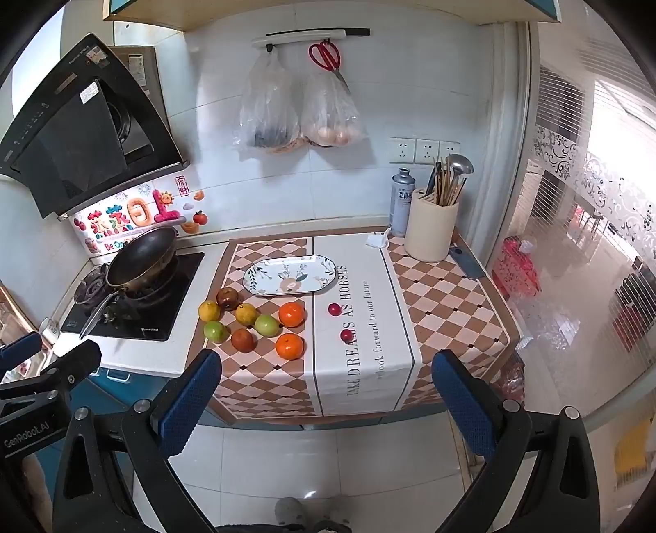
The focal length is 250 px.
The distance from the camera to the spot at pixel (404,238) is 89.4 centimetres.
From the spot at pixel (456,165) to the spot at pixel (404,98) it is 27.3 centimetres.
The camera is separated from the spot at pixel (456,165) by 61.6 centimetres.
